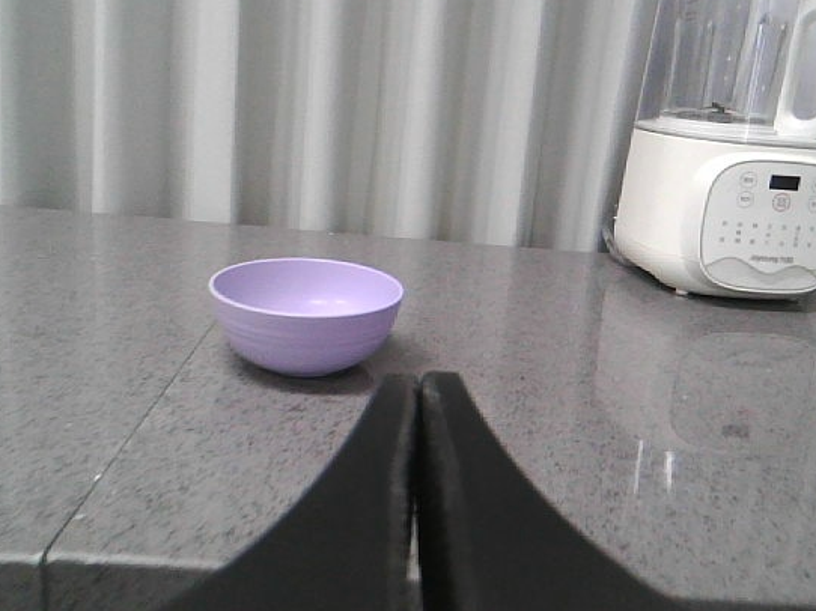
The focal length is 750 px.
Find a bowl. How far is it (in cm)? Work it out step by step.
Pixel: (300, 316)
Endpoints: (217, 317), (395, 317)
Span in the image = 395 - 217 = 178 px
True span ~ 11.5 cm
Depth = focal length * true span / span in the image = 750 * 11.5 / 178 = 48.5 cm
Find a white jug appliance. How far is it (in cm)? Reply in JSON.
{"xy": [732, 208], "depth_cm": 73.2}
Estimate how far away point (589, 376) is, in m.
0.556
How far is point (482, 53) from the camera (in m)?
0.936
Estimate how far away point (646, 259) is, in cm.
81.5
